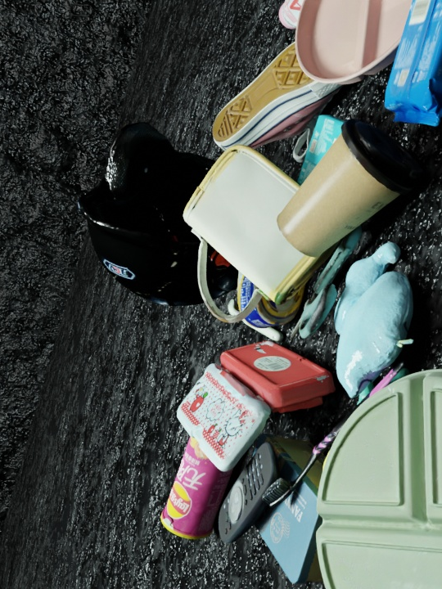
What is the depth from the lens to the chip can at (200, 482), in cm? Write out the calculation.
Opposite edges: (198, 444), (168, 531)
True size across the line of sight ≈ 12.1 cm
Apparent size = √((198 - 168)² + (531 - 444)²) = 92 px
Focal length ≈ 750 px
Depth = focal length × true size / apparent size = 750 × 12.1 / 92 = 98.6 cm
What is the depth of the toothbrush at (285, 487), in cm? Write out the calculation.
Opposite edges: (265, 503), (403, 370)
True size across the line of sight ≈ 17.1 cm
Apparent size = √((403 - 265)² + (503 - 370)²) = 192 px
Depth = focal length × true size / apparent size = 750 × 17.1 / 192 = 66.8 cm
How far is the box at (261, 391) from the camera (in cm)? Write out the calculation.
Opposite edges: (207, 457), (327, 370)
True size across the line of sight ≈ 16.5 cm
Apparent size = √((327 - 207)² + (457 - 370)²) = 148 px
Depth = focal length × true size / apparent size = 750 × 16.5 / 148 = 83.6 cm
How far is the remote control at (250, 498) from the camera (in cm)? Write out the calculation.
Opposite edges: (275, 453), (222, 541)
True size across the line of sight ≈ 10.3 cm
Apparent size = √((275 - 222)² + (541 - 453)²) = 103 px
Depth = focal length × true size / apparent size = 750 × 10.3 / 103 = 75.0 cm
